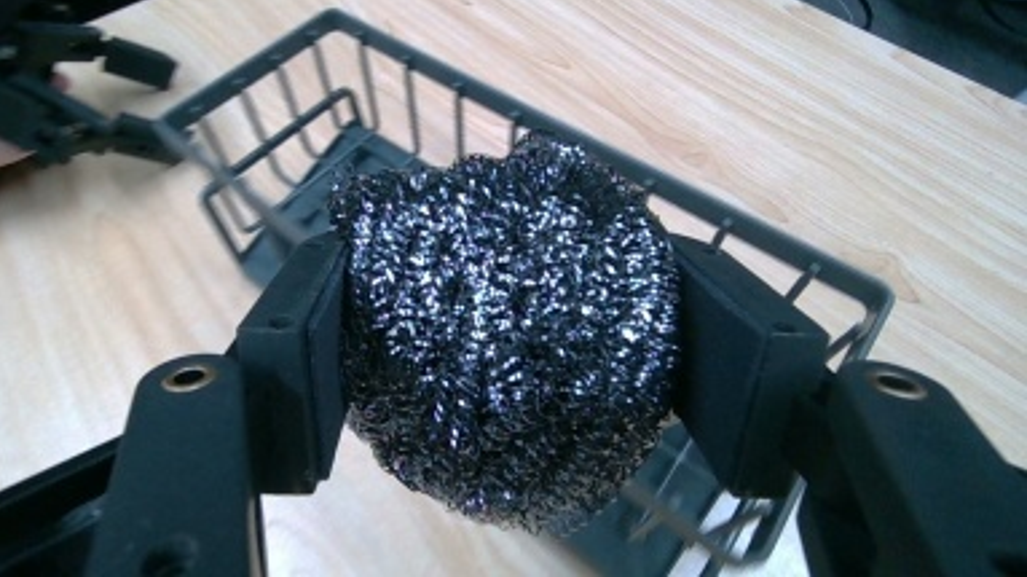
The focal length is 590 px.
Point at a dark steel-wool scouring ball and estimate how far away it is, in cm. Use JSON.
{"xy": [510, 355], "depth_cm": 8.2}
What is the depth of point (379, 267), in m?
0.089
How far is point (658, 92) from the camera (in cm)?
36.0
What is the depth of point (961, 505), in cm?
5.1
